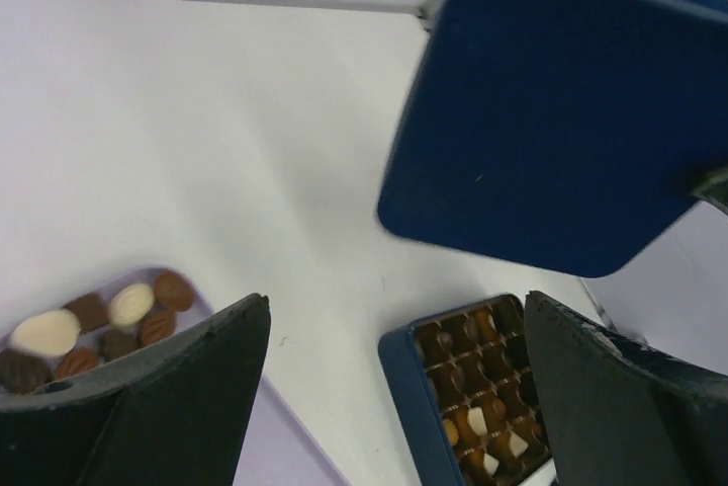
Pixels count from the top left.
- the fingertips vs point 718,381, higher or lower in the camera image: higher
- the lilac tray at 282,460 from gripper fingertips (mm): 280
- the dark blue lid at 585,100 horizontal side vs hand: right
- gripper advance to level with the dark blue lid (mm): 107
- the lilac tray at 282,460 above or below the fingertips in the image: below
